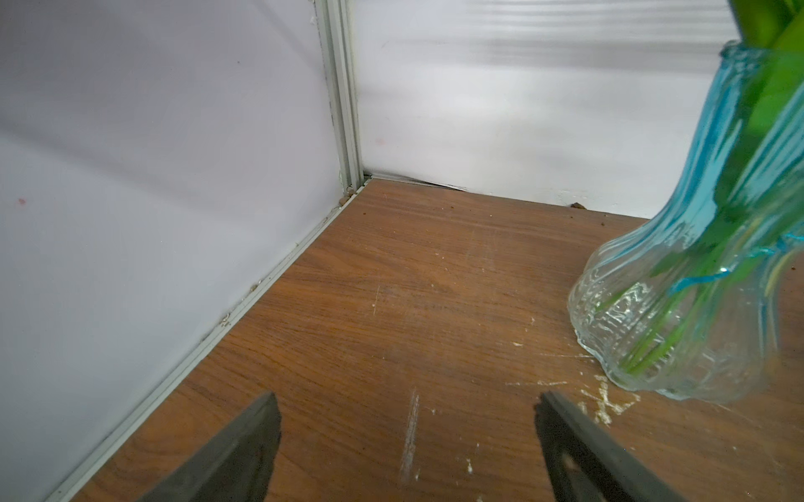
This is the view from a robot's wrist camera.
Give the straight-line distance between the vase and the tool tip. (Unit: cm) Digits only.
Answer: 18.3
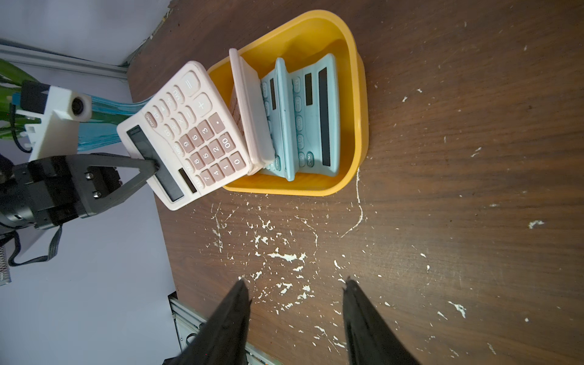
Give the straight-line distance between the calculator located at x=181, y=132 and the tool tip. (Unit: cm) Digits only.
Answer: 20.6
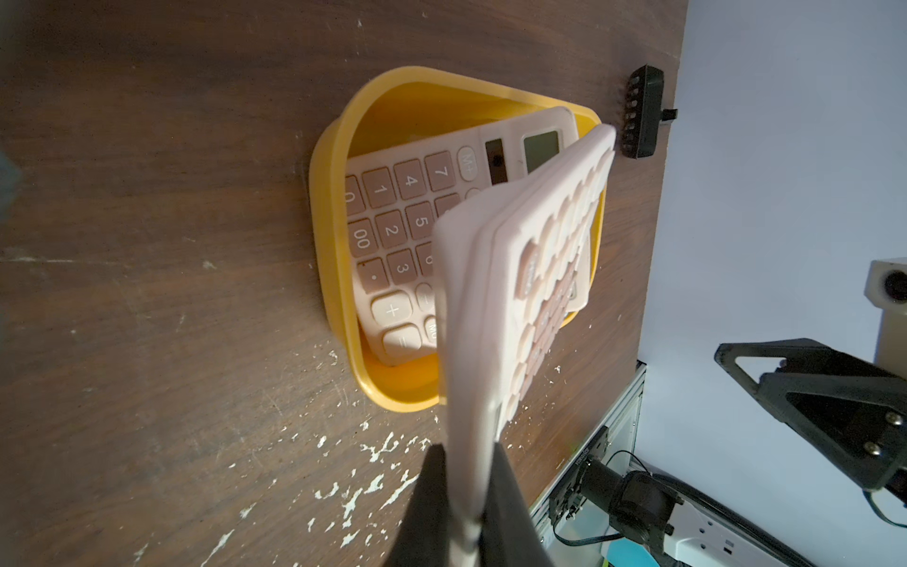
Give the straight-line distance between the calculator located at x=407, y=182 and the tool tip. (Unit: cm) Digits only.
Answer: 12.4
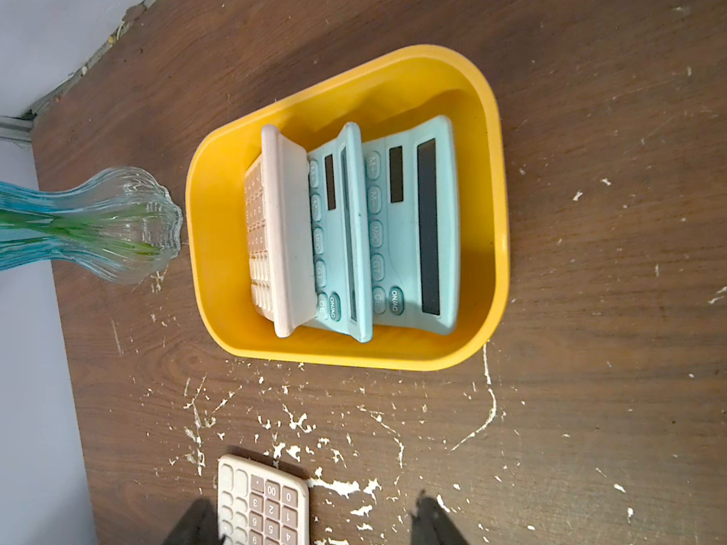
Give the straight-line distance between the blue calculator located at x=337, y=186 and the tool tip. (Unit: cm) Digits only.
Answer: 19.9
